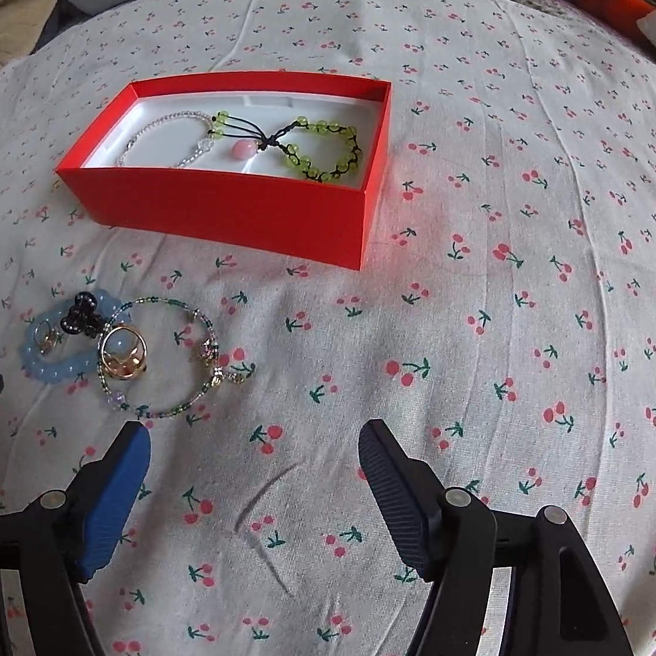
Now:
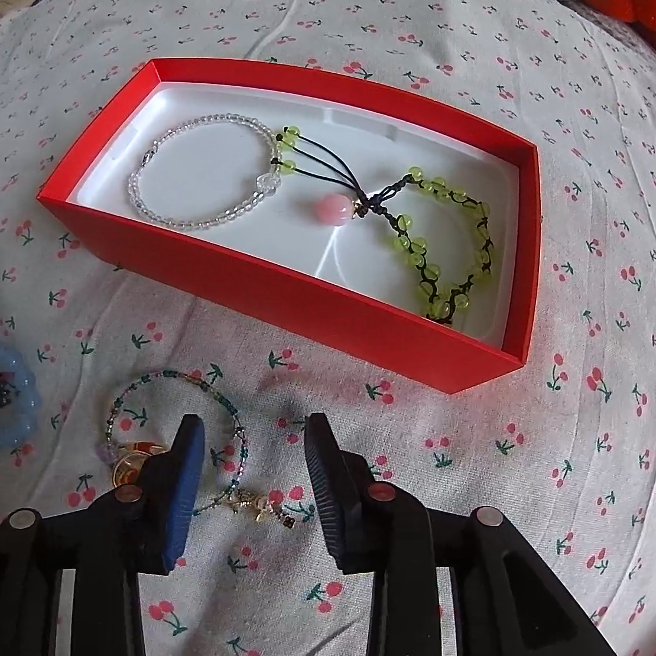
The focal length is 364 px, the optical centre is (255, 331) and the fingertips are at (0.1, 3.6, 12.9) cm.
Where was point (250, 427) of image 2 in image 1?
[201, 308]
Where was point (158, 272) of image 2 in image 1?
[140, 219]
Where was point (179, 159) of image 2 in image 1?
[151, 144]
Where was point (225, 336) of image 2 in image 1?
[185, 253]
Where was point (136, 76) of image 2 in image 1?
[120, 95]
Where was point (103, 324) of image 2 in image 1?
[101, 261]
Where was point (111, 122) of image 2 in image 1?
[106, 125]
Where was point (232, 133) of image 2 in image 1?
[186, 124]
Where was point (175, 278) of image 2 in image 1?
[151, 221]
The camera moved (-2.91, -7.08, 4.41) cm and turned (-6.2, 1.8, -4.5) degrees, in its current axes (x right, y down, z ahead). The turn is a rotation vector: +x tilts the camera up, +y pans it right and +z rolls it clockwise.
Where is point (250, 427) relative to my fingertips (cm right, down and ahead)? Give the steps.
Match in image 1: (201, 308)
Lens distortion: small
With the camera's turn undone = (201, 308) rotated by (6.2, -1.8, 4.5) degrees = (192, 263)
Disparity in y = 263 − 427 = -164 px
Pixels from centre = 263 − 331 = -68 px
Depth = (focal length × move down − pixels from centre × move ahead) / disparity = (364 × (-7.08) − (-68) × 4.41) / (-164) = (-2577.12 − (-299.88)) / (-164) = -2277.24 / (-164) = 13.9 cm
Right of the camera = (x − centre x) × depth / focal length = (250 − 255) × 13.9 / 364 = -0.2 cm
Down from the camera = (y − centre y) × depth / focal length = (427 − 331) × 13.9 / 364 = 3.7 cm
From the fingertips = (right, down, depth) − fingertips = (-0.2, 3.7, 13.9) − (0.1, 3.6, 12.9) = (-0.3, 0.1, 1.0) cm
Would the fingertips close on that exact spot? maybe
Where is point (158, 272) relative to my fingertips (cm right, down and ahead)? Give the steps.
Match in image 1: (140, 219)
Lens distortion: too large to triangulate
Estimated depth ≈ 14.7 cm
Right of the camera ≈ -4.1 cm
Down from the camera ≈ -2.5 cm
From the fingertips = (right, down, depth) − fingertips = (-4.1, -2.5, 14.7) − (0.1, 3.6, 12.9) = (-4.2, -6.1, 1.8) cm
Would the fingertips close on that exact spot? no
